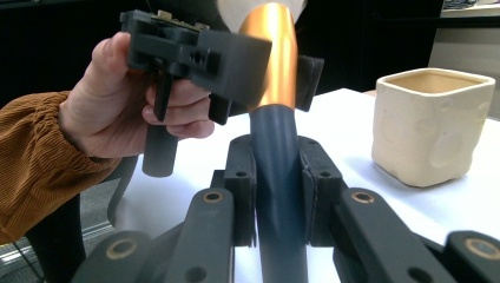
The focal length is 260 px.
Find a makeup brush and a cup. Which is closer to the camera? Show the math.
Makeup brush: pixel (276, 176), depth ≈ 8.2 cm
Cup: pixel (433, 100), depth ≈ 22.8 cm
Compare the depths: 8.2 < 22.8
Closer: makeup brush
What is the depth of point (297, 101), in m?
0.119
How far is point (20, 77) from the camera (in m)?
0.601
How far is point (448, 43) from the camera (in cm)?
132.4
